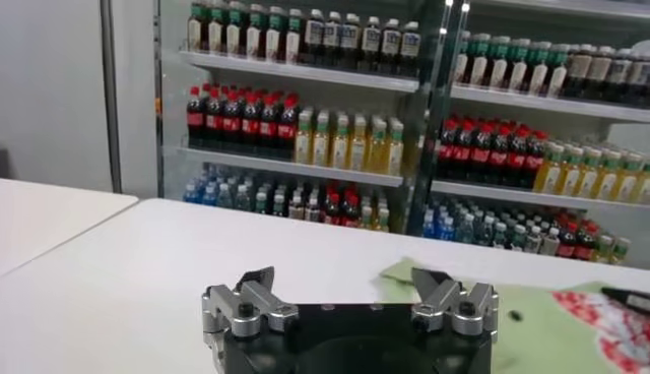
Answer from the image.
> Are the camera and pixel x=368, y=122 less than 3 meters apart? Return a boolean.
True
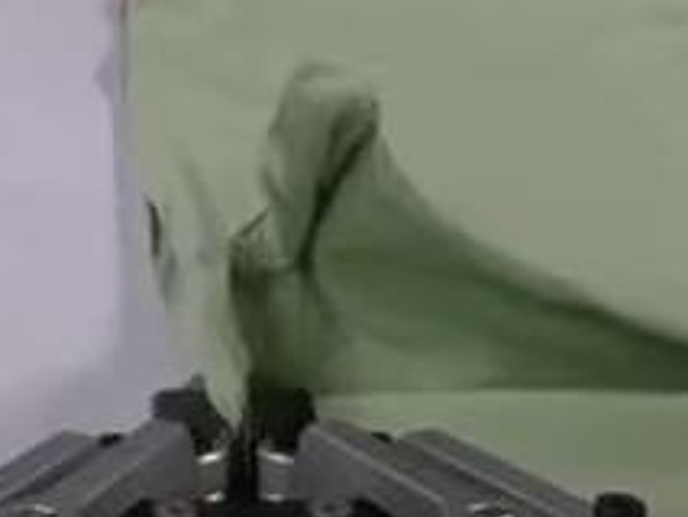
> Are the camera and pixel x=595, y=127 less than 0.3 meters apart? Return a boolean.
False
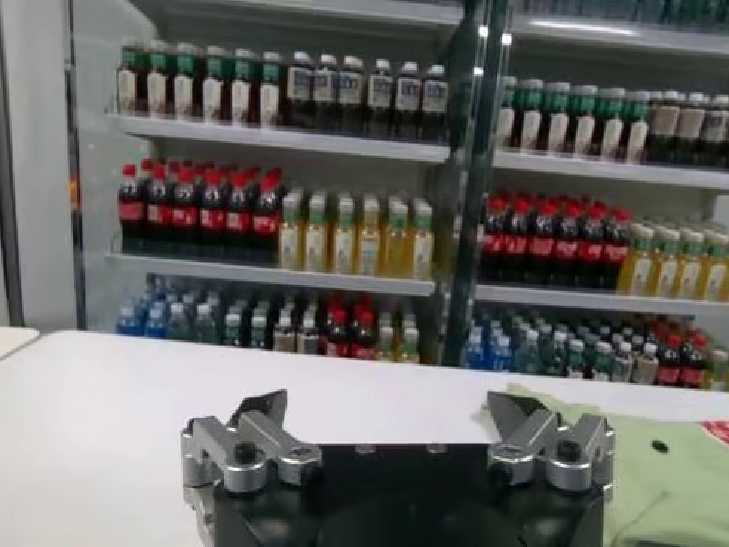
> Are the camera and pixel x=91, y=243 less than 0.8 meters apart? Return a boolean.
False
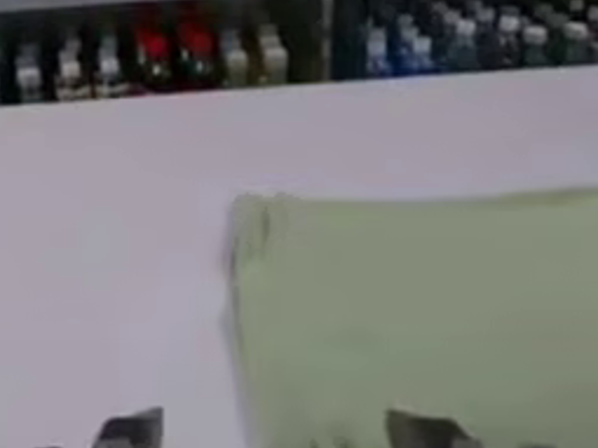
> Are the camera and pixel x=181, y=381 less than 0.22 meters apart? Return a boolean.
False
